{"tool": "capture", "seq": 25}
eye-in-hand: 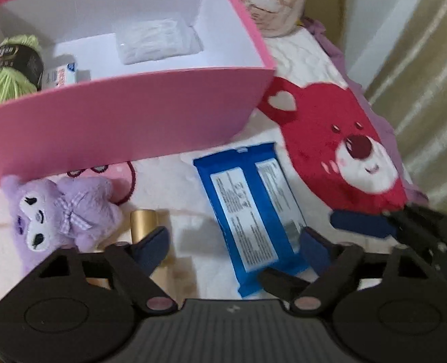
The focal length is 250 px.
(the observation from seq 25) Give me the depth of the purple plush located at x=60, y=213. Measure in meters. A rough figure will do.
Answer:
Around 0.16 metres.
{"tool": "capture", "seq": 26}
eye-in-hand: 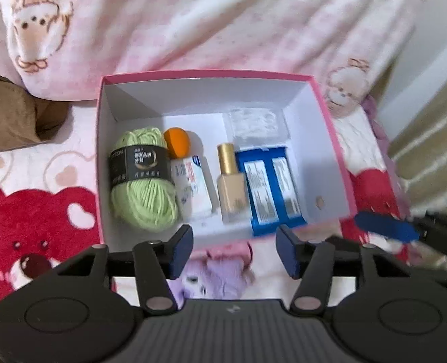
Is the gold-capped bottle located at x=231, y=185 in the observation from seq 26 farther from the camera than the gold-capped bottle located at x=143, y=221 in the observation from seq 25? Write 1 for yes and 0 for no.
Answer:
1
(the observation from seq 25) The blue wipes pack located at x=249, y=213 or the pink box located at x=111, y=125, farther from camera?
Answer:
The blue wipes pack.
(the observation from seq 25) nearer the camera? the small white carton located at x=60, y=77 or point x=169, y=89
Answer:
Point x=169, y=89.
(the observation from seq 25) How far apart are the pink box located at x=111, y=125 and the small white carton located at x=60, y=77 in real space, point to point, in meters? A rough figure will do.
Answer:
Around 0.13 metres.
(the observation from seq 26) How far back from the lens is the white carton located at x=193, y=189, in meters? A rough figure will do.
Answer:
Around 0.33 metres.
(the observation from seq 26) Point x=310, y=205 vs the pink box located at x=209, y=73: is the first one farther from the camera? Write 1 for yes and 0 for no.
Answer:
1
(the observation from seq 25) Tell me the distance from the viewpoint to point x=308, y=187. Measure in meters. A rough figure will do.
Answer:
Around 0.25 metres.
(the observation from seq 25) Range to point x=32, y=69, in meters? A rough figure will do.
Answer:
Around 0.18 metres.
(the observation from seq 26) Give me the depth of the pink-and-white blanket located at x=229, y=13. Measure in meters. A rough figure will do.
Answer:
Around 0.26 metres.
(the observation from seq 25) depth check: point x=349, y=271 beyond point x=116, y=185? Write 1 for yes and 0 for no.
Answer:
0
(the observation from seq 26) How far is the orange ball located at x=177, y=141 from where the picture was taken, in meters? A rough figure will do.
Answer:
Around 0.32 metres.
